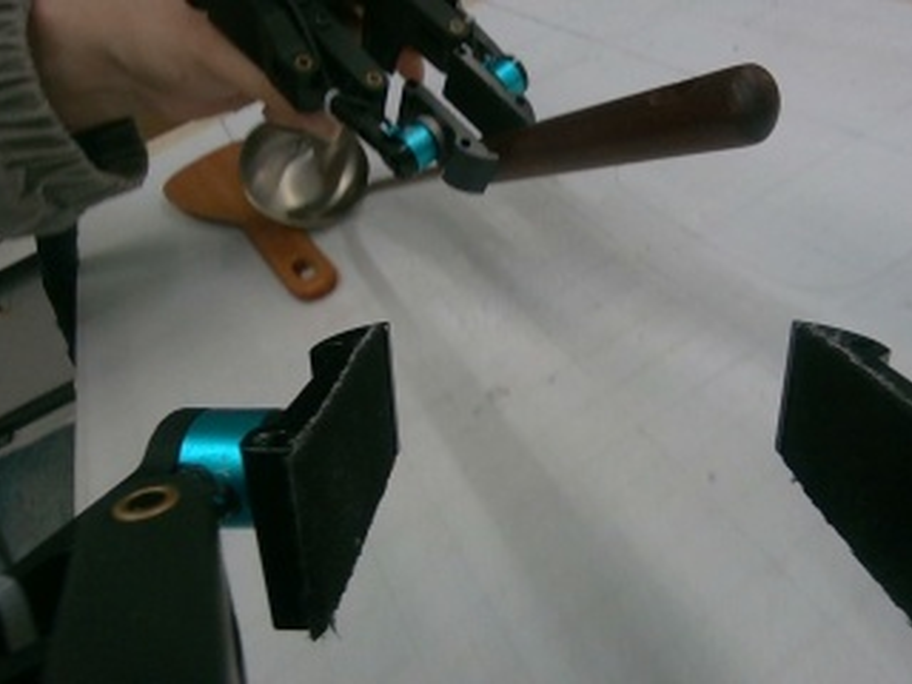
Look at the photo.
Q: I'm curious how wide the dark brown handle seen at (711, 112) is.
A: approximately 16 millimetres
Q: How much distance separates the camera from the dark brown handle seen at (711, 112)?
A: approximately 147 millimetres
